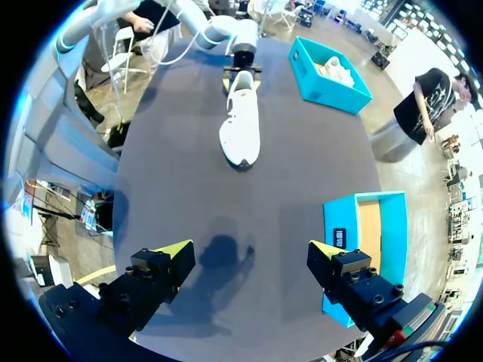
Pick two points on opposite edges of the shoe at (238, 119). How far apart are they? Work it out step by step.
Real size: about 8.6 cm
Edge pixels: (225, 120), (258, 118)
Size in the image = sqrt((258 - 225)^2 + (120 - 118)^2) = 33 px
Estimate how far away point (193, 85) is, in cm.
48.5
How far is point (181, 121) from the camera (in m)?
0.441
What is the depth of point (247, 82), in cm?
41.0
